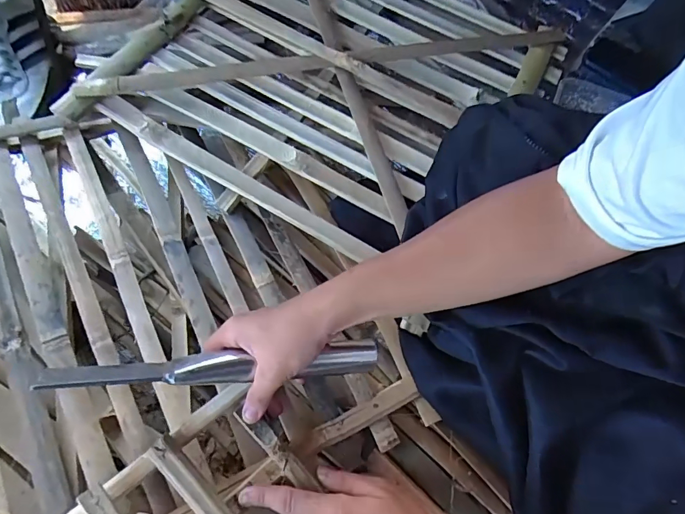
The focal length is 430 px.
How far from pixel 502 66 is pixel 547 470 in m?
0.524

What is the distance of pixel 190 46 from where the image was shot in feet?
1.852

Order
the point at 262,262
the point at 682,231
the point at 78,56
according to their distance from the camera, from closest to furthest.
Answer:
1. the point at 682,231
2. the point at 262,262
3. the point at 78,56

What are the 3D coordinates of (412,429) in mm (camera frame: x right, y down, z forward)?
(70, 172, 424)

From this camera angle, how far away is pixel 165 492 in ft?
1.141

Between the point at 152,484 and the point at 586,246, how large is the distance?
39.2 centimetres

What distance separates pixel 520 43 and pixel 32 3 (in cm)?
71.1

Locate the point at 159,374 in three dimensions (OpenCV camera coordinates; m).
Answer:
(-0.144, 0.093, 0.337)

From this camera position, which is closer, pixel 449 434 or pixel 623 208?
pixel 623 208

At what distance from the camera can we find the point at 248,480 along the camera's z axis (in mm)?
352

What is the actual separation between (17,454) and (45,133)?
36.3 centimetres

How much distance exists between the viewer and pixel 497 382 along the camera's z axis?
357 millimetres

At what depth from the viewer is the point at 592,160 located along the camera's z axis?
296 mm

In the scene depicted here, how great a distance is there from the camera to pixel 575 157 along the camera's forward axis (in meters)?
0.316

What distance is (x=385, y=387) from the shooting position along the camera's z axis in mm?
437

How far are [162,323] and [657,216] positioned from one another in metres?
0.458

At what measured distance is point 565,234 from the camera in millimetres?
321

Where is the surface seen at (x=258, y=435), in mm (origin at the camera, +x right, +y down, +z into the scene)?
(-71, 150, 359)

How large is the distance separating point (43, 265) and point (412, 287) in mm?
363

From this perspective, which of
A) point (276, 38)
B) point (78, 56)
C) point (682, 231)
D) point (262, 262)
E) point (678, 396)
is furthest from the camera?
point (78, 56)

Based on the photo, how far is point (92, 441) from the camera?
35.9 cm

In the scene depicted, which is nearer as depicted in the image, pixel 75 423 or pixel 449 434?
pixel 75 423

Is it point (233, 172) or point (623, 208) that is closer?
point (623, 208)
